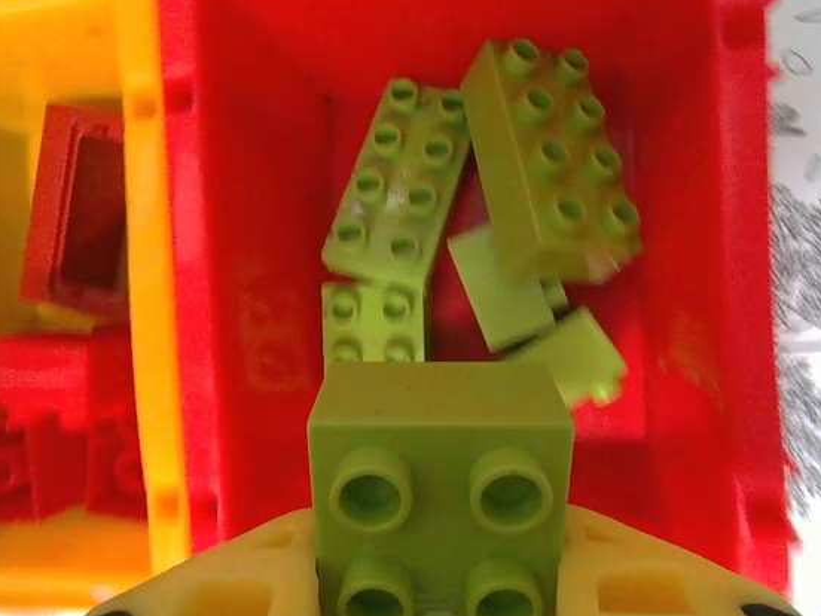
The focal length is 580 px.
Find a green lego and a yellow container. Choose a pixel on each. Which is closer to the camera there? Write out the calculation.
Green lego: at (440, 460), depth ≈ 6.5 cm
Yellow container: at (63, 30), depth ≈ 13.9 cm
Compare the depths: 6.5 < 13.9
Answer: green lego
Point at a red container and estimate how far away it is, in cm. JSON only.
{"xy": [281, 52], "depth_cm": 15.5}
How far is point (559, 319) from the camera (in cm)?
17.4
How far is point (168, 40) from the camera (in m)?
0.12
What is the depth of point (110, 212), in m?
0.20
